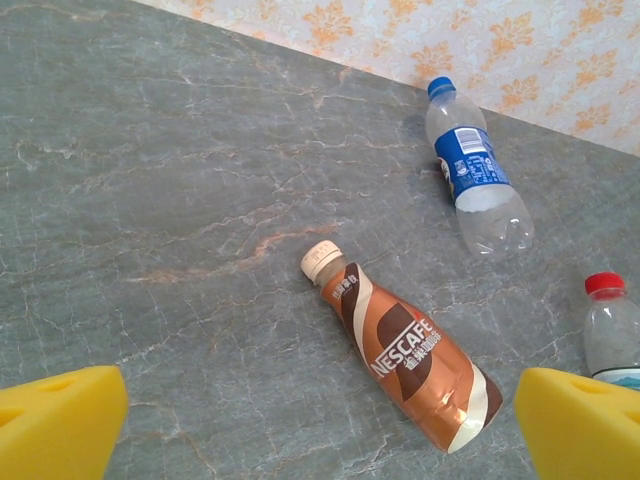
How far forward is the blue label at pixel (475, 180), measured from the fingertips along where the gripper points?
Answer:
approximately 30.3 centimetres
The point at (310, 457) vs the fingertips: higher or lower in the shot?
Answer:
lower
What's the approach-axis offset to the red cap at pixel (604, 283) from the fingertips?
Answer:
approximately 26.5 centimetres
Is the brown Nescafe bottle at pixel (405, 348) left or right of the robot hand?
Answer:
right
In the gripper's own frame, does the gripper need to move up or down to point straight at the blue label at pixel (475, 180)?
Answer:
down
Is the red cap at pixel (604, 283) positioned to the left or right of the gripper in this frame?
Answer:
right
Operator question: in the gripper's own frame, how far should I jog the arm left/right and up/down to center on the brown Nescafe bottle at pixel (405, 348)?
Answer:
5.5 centimetres to the right, then 10.1 centimetres down
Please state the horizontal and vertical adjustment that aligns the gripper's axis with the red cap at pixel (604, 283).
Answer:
28.2 centimetres to the right, then 13.4 centimetres down
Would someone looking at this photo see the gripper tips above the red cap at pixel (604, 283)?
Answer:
no
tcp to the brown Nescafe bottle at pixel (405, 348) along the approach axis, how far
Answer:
approximately 13.0 centimetres
